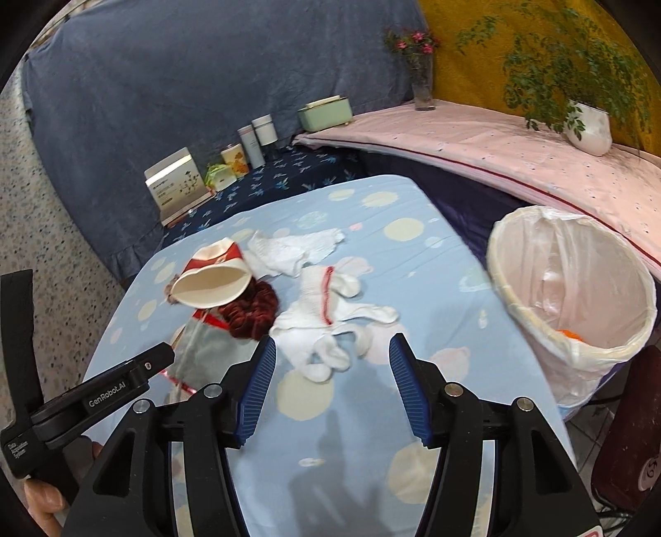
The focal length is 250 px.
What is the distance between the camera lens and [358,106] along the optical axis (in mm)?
1004

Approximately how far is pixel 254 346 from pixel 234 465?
4.72 inches

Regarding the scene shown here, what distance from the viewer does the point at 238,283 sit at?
24.9 centimetres

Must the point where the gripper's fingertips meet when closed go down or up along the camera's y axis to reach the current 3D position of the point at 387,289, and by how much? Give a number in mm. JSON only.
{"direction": "up", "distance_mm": 25}

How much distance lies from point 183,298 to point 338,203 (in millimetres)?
302

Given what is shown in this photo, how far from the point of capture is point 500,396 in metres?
0.150

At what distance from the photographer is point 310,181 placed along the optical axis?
0.770 m

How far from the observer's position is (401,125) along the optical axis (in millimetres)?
700

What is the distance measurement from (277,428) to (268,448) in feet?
0.067

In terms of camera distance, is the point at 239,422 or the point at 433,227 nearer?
the point at 239,422

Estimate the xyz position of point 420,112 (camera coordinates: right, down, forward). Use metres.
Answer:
(0.370, -0.692, 0.861)

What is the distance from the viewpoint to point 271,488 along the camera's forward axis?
0.143 metres

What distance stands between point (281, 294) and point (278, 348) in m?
0.078

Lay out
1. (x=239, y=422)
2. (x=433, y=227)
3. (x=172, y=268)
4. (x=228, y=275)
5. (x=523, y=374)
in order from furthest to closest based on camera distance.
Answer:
(x=172, y=268) → (x=433, y=227) → (x=228, y=275) → (x=523, y=374) → (x=239, y=422)

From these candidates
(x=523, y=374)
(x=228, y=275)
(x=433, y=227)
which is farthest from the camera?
(x=433, y=227)

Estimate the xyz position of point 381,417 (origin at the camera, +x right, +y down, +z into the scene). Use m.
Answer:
(0.037, 0.105, 0.171)

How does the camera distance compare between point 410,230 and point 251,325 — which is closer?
point 251,325

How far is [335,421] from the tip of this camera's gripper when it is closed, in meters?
0.089

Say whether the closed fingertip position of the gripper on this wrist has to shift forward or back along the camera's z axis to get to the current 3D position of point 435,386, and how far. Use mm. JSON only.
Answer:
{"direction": "back", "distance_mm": 51}

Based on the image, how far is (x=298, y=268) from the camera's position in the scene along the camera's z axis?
319 mm

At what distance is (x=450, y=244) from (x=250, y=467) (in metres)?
0.312

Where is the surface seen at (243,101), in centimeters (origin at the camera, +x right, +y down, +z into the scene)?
(-35.3, -70.8, 80.3)

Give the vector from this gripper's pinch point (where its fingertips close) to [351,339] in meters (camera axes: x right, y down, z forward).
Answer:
(0.017, 0.020, 0.102)

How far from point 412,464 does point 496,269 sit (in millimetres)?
195

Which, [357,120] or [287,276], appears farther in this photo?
[357,120]

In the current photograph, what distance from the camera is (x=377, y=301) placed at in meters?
0.256

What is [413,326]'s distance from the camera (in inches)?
8.75
